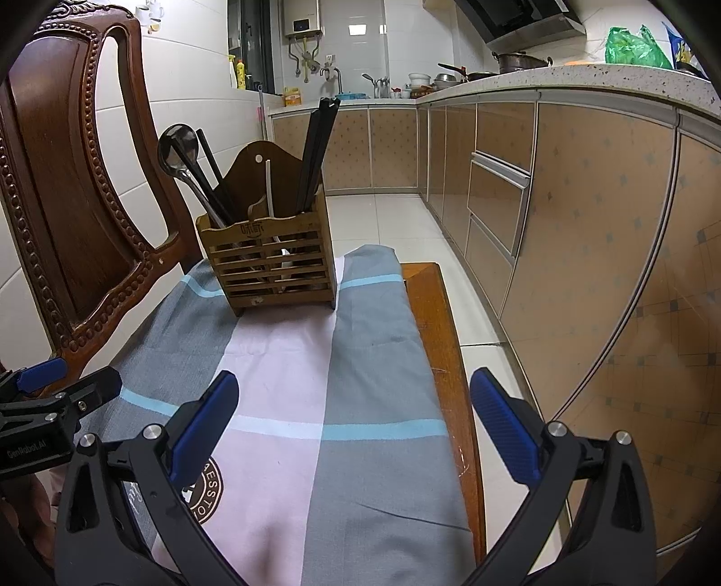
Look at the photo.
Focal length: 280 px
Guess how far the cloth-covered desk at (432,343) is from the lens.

~0.281 meters.

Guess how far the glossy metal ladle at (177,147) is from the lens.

~0.244 meters.

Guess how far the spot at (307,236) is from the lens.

~0.281 meters.

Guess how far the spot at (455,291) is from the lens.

~1.056 meters.

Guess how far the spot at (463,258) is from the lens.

~1.150 meters.

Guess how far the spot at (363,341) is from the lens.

~0.283 meters.

